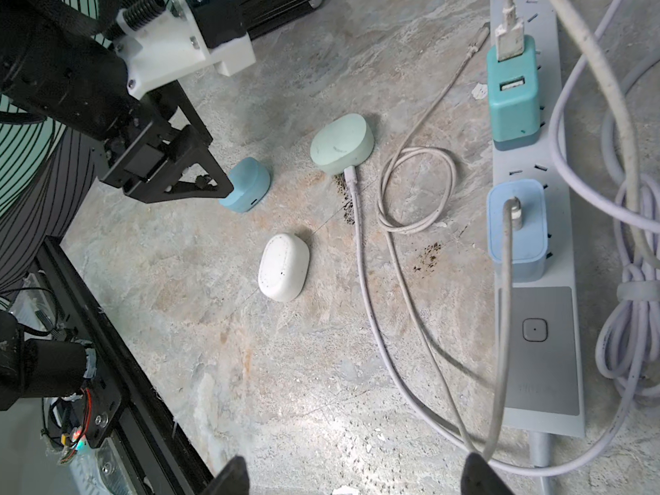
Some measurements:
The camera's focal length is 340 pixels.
Input: Discarding the one that sits higher in the picture, which of the teal adapter @ (511, 98) or the pale blue adapter @ (517, 227) is kept?
(A) the pale blue adapter (B) the teal adapter
Output: A
Input: Compared with the teal adapter @ (511, 98), does the pale blue adapter @ (517, 227) have more room between it and the photo's top edge?
(A) no (B) yes
Output: B
Input: If I nudge the pale blue adapter @ (517, 227) horizontally to increase its separation from the gripper, does it move right or left?
(A) left (B) right
Output: B
Input: In which direction, left or right, would the teal adapter @ (511, 98) travel across the frame if it were brought toward the middle?
(A) left (B) right
Output: A
